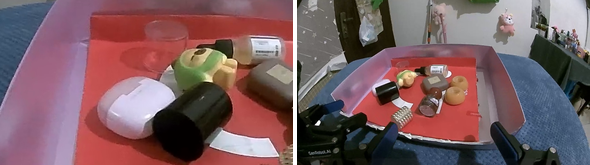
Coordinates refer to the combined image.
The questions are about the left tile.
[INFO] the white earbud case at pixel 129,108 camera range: 18.1 cm
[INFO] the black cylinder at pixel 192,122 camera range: 16.4 cm
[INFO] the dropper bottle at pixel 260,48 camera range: 25.4 cm
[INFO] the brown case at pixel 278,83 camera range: 22.3 cm
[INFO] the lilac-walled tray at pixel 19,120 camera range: 12.5 cm
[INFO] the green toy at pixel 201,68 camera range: 20.5 cm
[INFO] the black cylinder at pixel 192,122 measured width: 3.0 cm
